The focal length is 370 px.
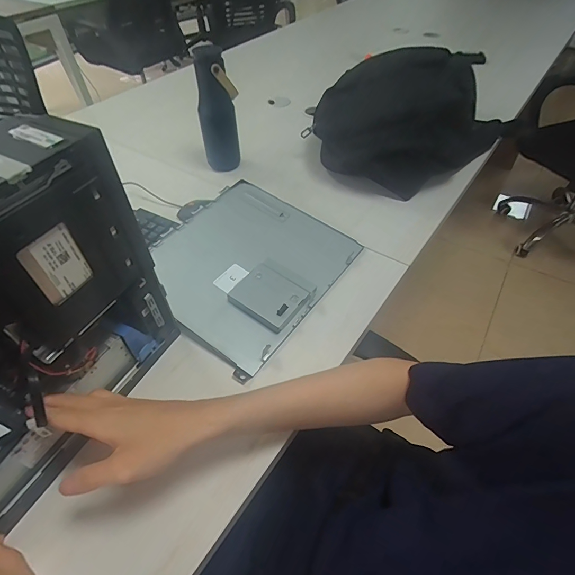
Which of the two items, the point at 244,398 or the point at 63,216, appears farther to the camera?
the point at 244,398

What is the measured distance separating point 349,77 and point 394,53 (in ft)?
0.33

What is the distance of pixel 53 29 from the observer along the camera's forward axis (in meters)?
2.00

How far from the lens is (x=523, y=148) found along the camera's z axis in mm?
1451

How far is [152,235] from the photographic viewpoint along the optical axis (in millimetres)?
615

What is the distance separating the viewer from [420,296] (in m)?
1.50

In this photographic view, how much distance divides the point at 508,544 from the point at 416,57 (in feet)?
2.74

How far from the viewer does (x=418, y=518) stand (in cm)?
35.4

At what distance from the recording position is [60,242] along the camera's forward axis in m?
0.31

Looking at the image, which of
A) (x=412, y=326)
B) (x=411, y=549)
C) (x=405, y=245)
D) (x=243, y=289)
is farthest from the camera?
(x=412, y=326)

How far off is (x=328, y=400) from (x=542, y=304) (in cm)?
153.8

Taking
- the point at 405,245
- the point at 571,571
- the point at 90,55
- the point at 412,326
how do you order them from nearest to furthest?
the point at 571,571
the point at 405,245
the point at 412,326
the point at 90,55

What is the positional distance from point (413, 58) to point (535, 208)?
1.43 meters

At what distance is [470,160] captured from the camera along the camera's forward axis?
805 mm

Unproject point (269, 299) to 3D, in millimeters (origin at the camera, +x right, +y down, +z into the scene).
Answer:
(-26, 17, 526)

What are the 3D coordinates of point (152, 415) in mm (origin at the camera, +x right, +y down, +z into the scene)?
(-121, 115, 332)

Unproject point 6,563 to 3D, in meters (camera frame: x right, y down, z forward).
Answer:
(-0.224, 0.220, 0.295)

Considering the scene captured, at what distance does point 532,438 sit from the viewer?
0.28 meters

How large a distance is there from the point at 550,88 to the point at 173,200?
1.66 meters

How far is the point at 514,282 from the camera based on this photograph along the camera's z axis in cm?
159.5

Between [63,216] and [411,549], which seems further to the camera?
[411,549]

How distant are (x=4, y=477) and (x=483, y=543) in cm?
42.8

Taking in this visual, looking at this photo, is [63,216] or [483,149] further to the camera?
[483,149]
